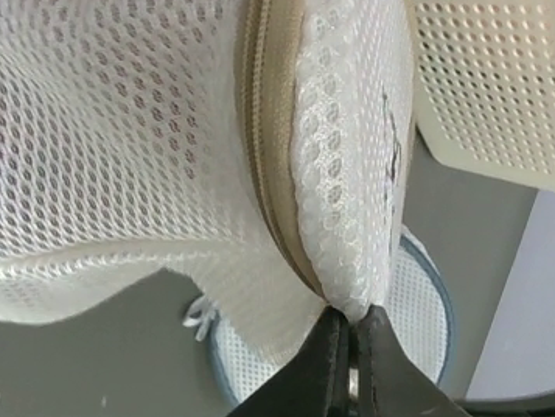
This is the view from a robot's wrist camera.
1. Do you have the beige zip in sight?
Yes
